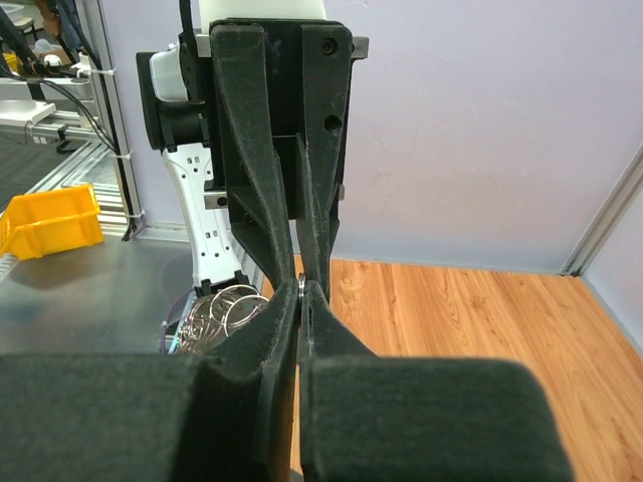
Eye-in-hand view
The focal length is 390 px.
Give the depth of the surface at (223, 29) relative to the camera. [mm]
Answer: ~156 mm
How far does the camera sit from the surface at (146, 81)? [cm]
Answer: ~48.0 cm
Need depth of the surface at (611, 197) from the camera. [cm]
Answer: ~81.9 cm
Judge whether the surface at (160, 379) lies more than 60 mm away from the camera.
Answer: no
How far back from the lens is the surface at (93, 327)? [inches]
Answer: ~25.2 in
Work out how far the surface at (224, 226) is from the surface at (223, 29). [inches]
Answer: ~16.0 in
